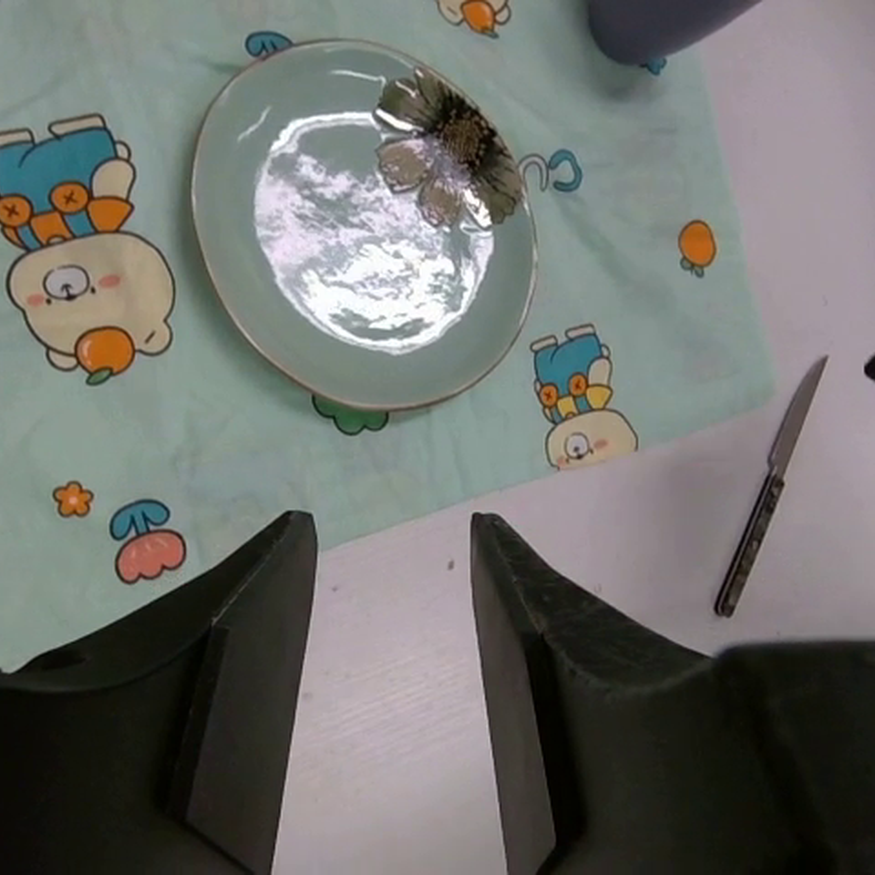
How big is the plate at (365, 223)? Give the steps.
Physical size ≈ 20.1 cm
Opposite edges: (304, 44), (424, 404)
Apparent size = √((424 − 304)² + (404 − 44)²) = 379 px
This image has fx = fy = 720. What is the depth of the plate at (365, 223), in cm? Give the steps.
Depth = focal length × physical size ÷ apparent size = 720 × 20.1 ÷ 379 = 38.2 cm
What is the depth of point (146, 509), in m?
0.335
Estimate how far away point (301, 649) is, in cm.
13.2
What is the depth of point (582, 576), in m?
0.449
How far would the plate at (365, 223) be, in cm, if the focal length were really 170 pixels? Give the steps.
Depth = focal length × physical size ÷ apparent size = 170 × 20.1 ÷ 379 = 9.0 cm
